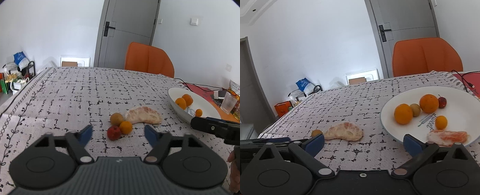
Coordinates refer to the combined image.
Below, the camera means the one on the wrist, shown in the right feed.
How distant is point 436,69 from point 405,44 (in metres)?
0.251

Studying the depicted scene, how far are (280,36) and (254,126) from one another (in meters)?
1.791

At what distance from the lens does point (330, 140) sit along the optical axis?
257 mm

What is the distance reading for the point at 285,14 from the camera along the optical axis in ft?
5.194

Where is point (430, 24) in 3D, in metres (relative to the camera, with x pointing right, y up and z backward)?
(0.917, 0.987, -1.304)

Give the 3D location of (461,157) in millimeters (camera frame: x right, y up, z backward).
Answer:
(68, -39, -59)

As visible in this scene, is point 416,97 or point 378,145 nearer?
point 378,145

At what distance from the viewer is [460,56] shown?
37.20 inches

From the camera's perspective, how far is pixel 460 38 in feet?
2.790

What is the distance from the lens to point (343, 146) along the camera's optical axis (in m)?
0.232

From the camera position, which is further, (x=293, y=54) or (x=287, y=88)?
(x=287, y=88)

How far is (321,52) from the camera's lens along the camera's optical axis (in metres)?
1.801

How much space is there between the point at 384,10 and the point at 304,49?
1.345 m

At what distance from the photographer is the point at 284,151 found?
0.239ft

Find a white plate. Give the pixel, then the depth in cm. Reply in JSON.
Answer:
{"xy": [462, 100], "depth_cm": 20.7}

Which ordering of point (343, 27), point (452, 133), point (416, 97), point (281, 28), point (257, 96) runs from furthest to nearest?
point (257, 96) > point (281, 28) > point (343, 27) > point (416, 97) > point (452, 133)

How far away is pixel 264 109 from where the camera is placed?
7.275 feet

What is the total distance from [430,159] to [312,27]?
2.078 meters
